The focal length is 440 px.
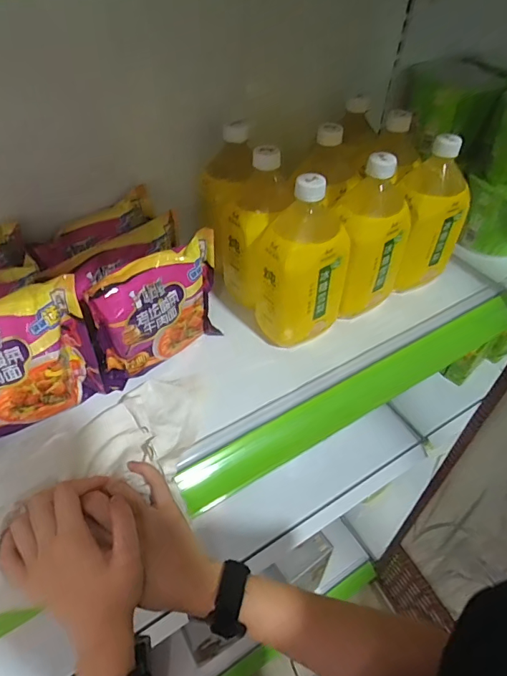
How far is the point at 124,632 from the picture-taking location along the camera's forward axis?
0.342 meters

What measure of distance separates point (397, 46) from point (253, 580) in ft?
2.296

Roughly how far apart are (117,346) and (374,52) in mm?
543

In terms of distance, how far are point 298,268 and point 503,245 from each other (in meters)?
0.382

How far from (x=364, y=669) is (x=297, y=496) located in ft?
1.819

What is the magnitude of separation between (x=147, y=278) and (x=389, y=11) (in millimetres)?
491

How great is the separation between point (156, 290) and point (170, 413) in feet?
0.439

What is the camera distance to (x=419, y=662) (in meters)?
0.352

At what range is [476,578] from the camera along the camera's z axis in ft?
3.071

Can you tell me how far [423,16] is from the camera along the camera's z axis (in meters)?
0.591

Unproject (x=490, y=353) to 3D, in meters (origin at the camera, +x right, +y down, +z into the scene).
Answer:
(0.557, 0.036, 1.041)

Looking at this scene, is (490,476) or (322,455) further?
(322,455)

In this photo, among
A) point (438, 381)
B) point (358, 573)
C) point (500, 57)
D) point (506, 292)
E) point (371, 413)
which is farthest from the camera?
point (358, 573)

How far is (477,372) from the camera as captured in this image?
1008mm

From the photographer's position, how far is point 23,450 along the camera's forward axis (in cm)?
45.3

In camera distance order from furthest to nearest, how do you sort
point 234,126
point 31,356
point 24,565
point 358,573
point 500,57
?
point 358,573 > point 500,57 > point 234,126 > point 31,356 > point 24,565

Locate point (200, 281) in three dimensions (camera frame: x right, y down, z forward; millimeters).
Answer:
(-61, -65, 505)

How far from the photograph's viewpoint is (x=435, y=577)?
41.52 inches

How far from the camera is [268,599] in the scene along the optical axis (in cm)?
39.0

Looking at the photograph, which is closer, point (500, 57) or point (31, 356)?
point (31, 356)

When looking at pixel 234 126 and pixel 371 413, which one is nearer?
pixel 234 126

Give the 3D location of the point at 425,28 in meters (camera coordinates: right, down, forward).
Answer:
(0.233, -0.421, 0.604)

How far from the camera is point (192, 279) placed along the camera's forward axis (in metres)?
0.490
